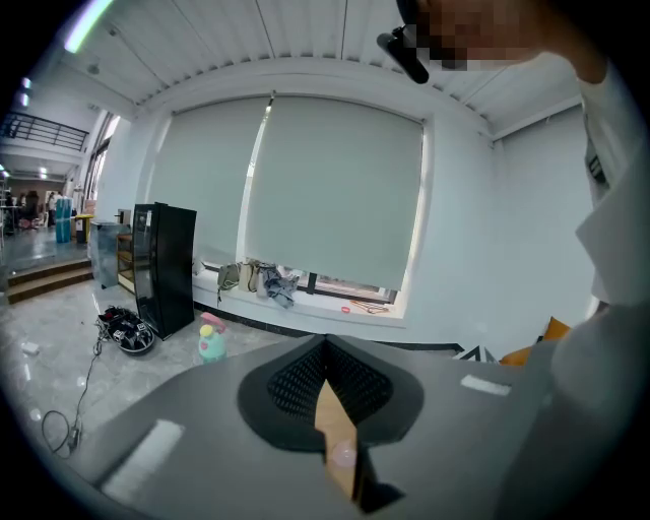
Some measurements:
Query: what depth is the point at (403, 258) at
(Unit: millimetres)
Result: 1454 mm
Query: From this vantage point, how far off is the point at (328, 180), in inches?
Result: 54.5 in
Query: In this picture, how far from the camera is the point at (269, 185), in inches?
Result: 55.7 in
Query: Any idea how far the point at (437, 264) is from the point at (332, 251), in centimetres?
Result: 104.1 cm
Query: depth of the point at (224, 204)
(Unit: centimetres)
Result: 145.6 cm
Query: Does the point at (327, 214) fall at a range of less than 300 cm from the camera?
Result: Yes
